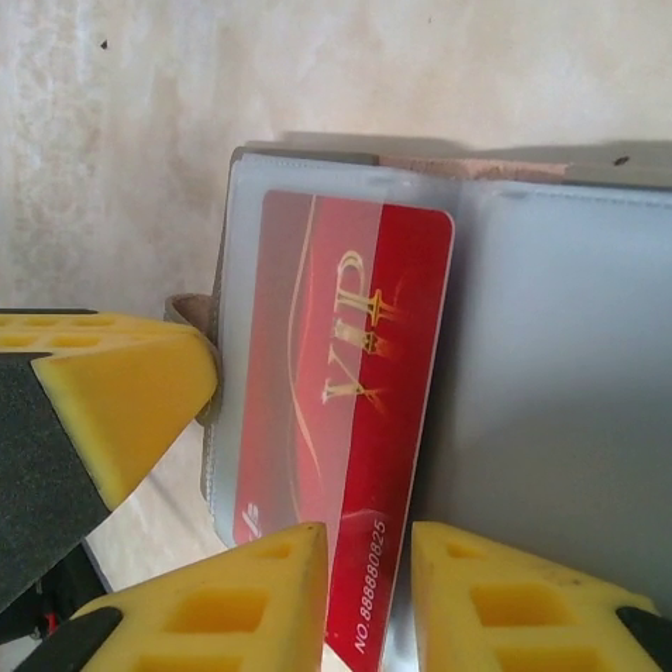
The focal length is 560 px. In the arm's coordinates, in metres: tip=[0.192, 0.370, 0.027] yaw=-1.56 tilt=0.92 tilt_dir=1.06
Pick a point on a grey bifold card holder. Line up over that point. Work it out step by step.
Grey bifold card holder: pixel (623, 421)
Going straight down, the gripper lands at: (392, 541)
Gap right in the image ~ 0.034 m
Gap up in the image ~ 0.025 m
Image right, in the arm's axes = (cos(yaw), sin(yaw)) = (cos(-1.56), sin(-1.56)) = (0.011, -1.000)
Image up, in the arm's axes = (-sin(yaw), cos(yaw)) = (1.000, 0.011)
Move = gap right * image right + gap up * image up = 0.034 * (0.011, -1.000) + 0.025 * (1.000, 0.011) = (0.025, -0.034) m
Target = tip + move = (0.192, 0.370) + (0.025, -0.034) = (0.217, 0.336) m
Length of the move = sqrt(0.025**2 + (-0.034)**2) = 0.042 m
Already lined up (within 0.02 m)? 0.042 >= 0.02, so no
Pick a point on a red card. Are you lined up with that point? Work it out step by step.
Red card: pixel (350, 283)
Going straight down, the gripper lands at: (392, 541)
Gap right in the image ~ -0.009 m
Gap up in the image ~ 0.045 m
Image right, in the arm's axes = (cos(yaw), sin(yaw)) = (cos(-1.56), sin(-1.56)) = (0.011, -1.000)
Image up, in the arm's axes = (-sin(yaw), cos(yaw)) = (1.000, 0.011)
Move = gap right * image right + gap up * image up = -0.009 * (0.011, -1.000) + 0.045 * (1.000, 0.011) = (0.045, 0.009) m
Target = tip + move = (0.192, 0.370) + (0.045, 0.009) = (0.237, 0.379) m
Length of the move = sqrt(0.045**2 + 0.009**2) = 0.046 m
Lined up (within 0.02 m)? 0.046 >= 0.02, so no
